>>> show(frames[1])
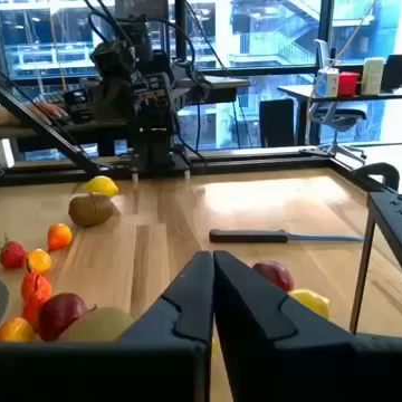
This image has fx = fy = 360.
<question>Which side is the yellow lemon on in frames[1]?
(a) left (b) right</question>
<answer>a</answer>
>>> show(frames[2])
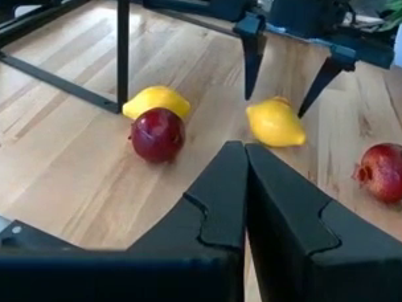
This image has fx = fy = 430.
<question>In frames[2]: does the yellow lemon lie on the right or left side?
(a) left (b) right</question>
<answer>b</answer>
